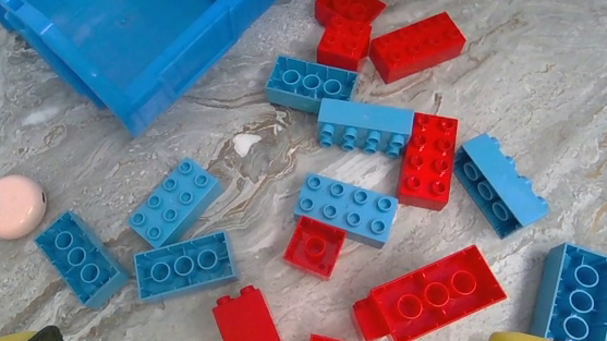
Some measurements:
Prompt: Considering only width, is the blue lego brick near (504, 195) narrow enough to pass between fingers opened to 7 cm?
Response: yes

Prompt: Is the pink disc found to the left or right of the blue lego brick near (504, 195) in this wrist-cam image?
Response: left

